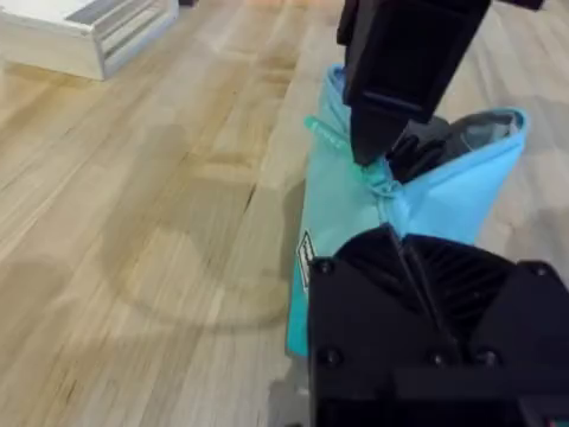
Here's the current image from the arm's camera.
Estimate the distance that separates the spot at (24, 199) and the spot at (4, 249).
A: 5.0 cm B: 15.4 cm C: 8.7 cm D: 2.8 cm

A

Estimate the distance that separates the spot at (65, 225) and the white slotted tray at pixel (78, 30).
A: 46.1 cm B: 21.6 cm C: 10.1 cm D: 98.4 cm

B

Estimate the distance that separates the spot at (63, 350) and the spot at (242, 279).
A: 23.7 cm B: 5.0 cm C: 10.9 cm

C

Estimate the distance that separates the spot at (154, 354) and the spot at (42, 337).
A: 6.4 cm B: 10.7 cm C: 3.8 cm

A

